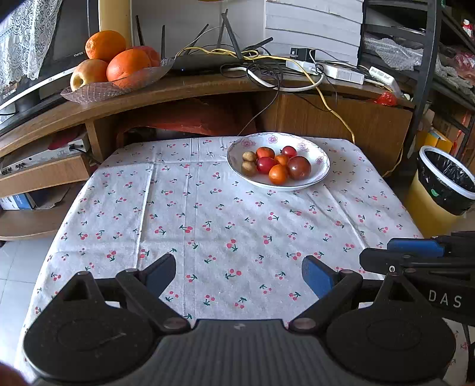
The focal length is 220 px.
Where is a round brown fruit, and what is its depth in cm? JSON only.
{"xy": [299, 166], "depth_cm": 34.2}
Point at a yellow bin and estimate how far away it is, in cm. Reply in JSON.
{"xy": [427, 208], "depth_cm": 47.6}
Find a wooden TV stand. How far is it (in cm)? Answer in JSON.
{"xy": [375, 123], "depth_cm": 48.1}
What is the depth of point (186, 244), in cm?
27.1
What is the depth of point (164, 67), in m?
0.334
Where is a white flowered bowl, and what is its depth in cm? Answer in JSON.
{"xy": [276, 141], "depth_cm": 44.0}
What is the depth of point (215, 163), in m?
0.409
